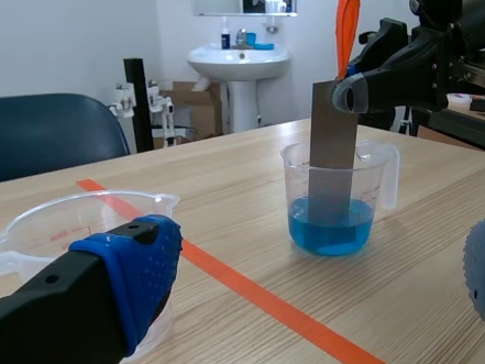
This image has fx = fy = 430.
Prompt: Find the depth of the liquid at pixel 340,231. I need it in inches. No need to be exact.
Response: roughly 15 in

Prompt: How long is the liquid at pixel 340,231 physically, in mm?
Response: roughly 71 mm

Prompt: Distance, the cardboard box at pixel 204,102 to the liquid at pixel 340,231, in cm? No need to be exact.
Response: roughly 238 cm

